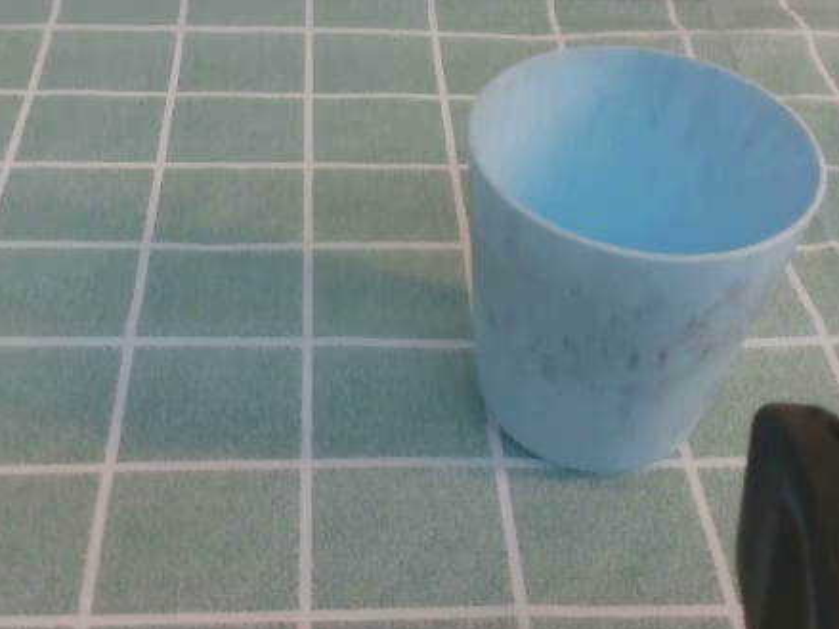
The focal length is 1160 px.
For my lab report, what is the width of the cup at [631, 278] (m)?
about 0.071 m
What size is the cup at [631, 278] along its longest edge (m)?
about 0.105 m
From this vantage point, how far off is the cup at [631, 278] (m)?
about 0.241 m
